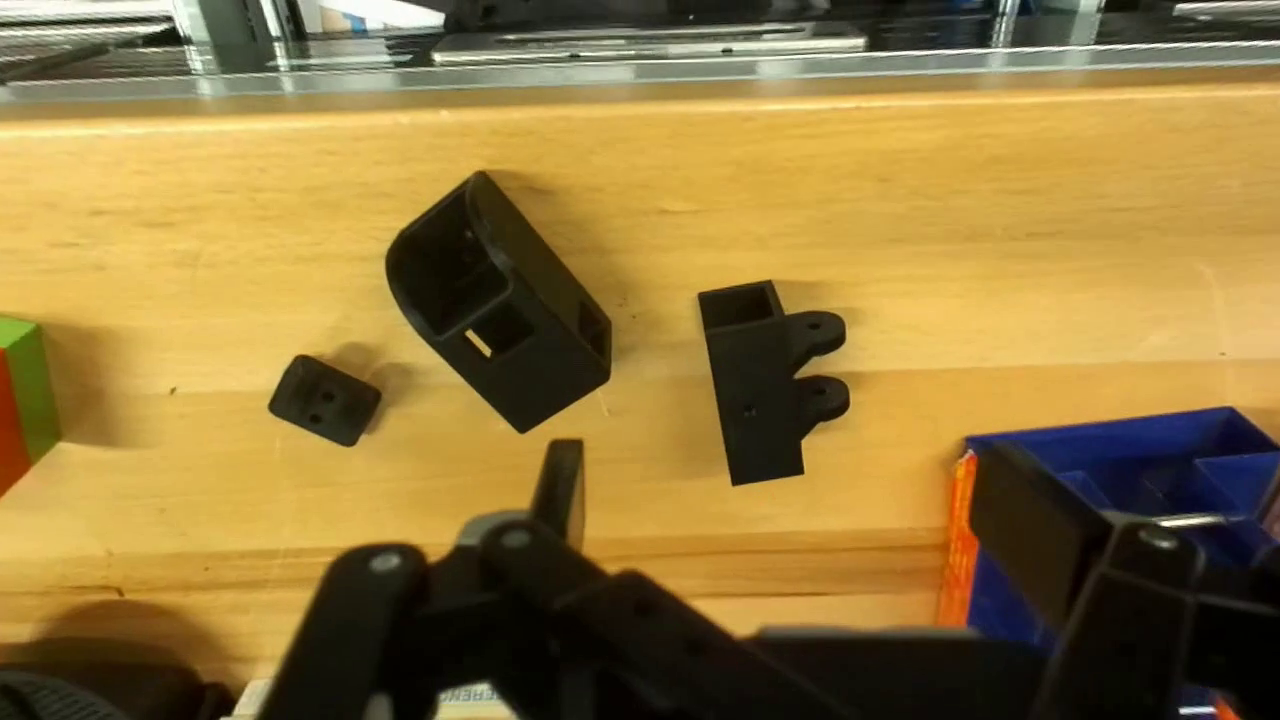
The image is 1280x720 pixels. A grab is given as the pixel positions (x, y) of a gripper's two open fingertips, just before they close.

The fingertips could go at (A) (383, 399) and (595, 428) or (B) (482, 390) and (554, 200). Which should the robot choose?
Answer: B

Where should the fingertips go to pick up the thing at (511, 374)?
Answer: [[378, 271], [614, 299]]

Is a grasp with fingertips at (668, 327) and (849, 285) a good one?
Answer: Yes

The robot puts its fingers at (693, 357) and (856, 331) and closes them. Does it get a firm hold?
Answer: Yes

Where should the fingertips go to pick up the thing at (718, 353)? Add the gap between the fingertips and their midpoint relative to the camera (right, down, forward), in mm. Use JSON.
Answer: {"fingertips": [[686, 383], [865, 350]], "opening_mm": 77, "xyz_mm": [56, 1, 314]}

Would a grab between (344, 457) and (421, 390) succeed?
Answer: No

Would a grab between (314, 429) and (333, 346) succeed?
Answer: Yes

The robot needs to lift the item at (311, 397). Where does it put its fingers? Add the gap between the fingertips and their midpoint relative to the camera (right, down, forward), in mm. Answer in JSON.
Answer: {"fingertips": [[305, 439], [358, 340]], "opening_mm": 61, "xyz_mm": [-136, 12, 319]}

